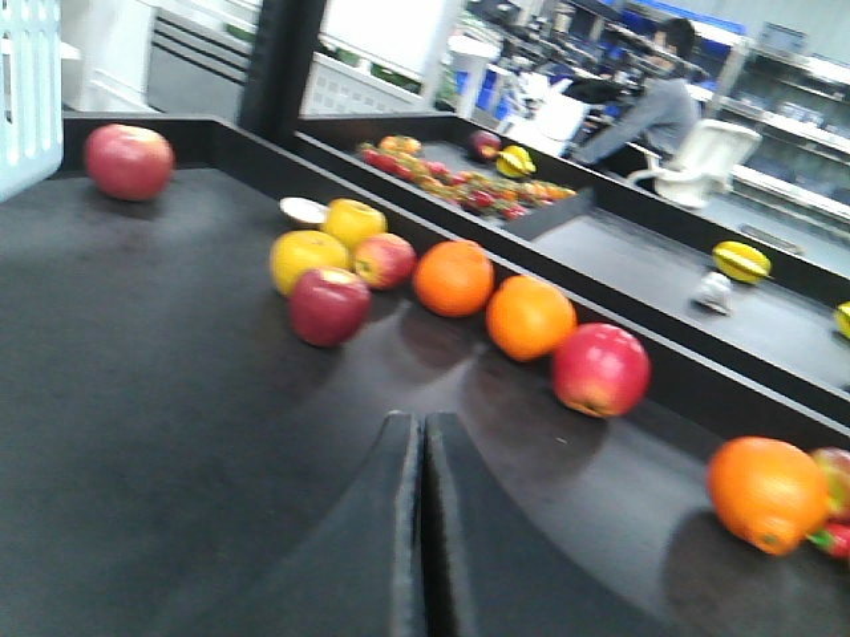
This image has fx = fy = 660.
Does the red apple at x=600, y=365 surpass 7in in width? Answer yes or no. No
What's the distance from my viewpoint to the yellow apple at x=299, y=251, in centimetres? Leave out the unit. 70.8
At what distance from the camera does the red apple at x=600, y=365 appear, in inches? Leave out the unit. 26.2
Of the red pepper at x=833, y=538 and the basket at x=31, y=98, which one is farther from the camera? red pepper
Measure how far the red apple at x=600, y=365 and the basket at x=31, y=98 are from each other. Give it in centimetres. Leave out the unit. 52.9
